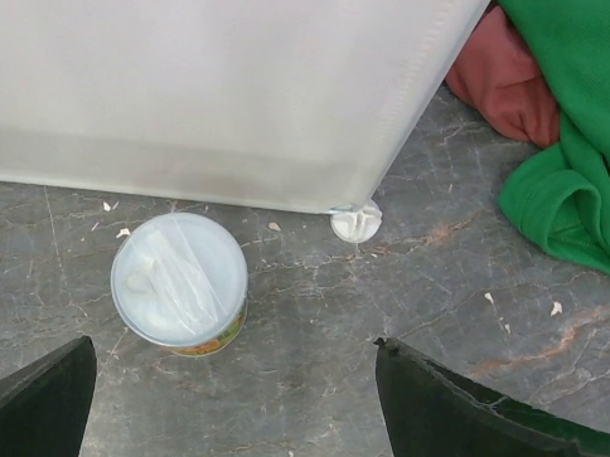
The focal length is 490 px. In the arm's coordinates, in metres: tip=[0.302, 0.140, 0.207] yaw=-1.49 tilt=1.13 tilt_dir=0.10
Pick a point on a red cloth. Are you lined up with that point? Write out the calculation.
Red cloth: pixel (495, 76)
Going straight down, the gripper lands at: (246, 390)
Gap right in the picture ≈ 0.176 m
Gap up in the picture ≈ 0.209 m
Picture right, in the arm's axes = (cos(yaw), sin(yaw)) = (cos(-1.49), sin(-1.49)) = (0.081, -0.997)
Picture up, in the arm's axes = (-sin(yaw), cos(yaw)) = (0.997, 0.081)
Move = gap right · picture right + gap up · picture up = 0.176 · (0.081, -0.997) + 0.209 · (0.997, 0.081) = (0.223, -0.159) m
Target = tip + move = (0.302, 0.140) + (0.223, -0.159) = (0.525, -0.019) m
Length of the move = √(0.223² + (-0.159)²) = 0.274 m
Lined up (within 0.02 m)? 0.274 ≥ 0.02, so no
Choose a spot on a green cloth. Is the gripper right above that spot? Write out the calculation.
Green cloth: pixel (574, 199)
Going straight down, the gripper lands at: (246, 390)
Gap right in the picture ≈ 0.227 m
Gap up in the picture ≈ 0.124 m
Picture right, in the arm's axes = (cos(yaw), sin(yaw)) = (cos(-1.49), sin(-1.49)) = (0.081, -0.997)
Picture up, in the arm's axes = (-sin(yaw), cos(yaw)) = (0.997, 0.081)
Move = gap right · picture right + gap up · picture up = 0.227 · (0.081, -0.997) + 0.124 · (0.997, 0.081) = (0.142, -0.216) m
Target = tip + move = (0.302, 0.140) + (0.142, -0.216) = (0.444, -0.076) m
Length of the move = √(0.142² + (-0.216)²) = 0.258 m
Lined up (within 0.02 m)? 0.258 ≥ 0.02, so no
